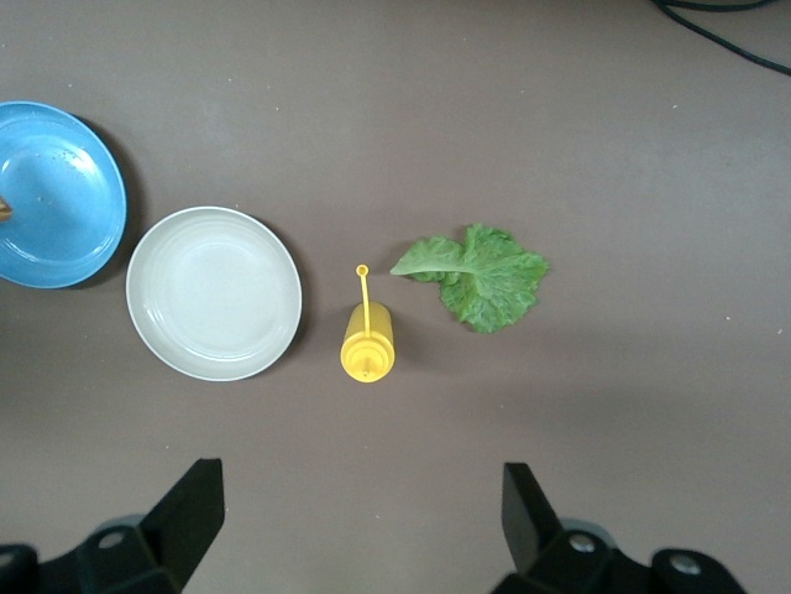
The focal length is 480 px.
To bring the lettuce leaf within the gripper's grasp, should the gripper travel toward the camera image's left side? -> No
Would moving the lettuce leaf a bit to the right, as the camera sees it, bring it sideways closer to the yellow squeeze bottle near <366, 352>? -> No
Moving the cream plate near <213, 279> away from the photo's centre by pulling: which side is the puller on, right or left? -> Left
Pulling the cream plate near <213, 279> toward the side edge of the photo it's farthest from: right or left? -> Right
